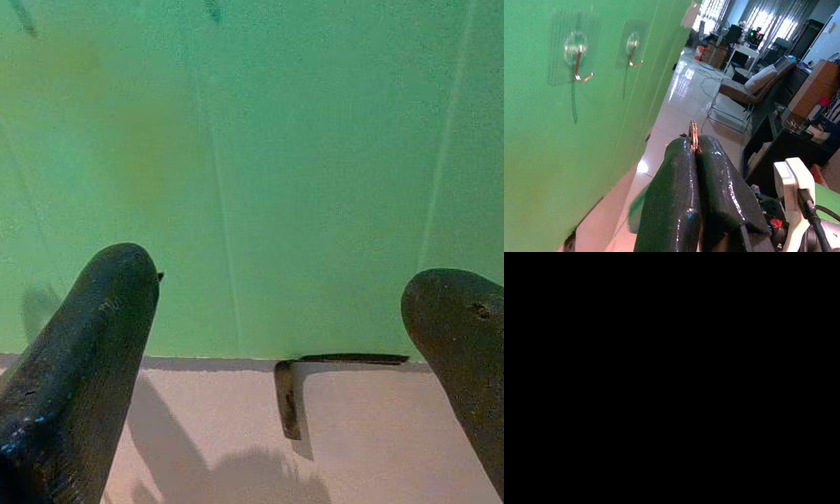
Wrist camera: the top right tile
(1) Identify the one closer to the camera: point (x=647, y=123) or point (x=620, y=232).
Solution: point (x=647, y=123)
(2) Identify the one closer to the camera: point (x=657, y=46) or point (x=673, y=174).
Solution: point (x=673, y=174)
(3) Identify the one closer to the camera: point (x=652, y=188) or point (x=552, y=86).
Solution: point (x=652, y=188)
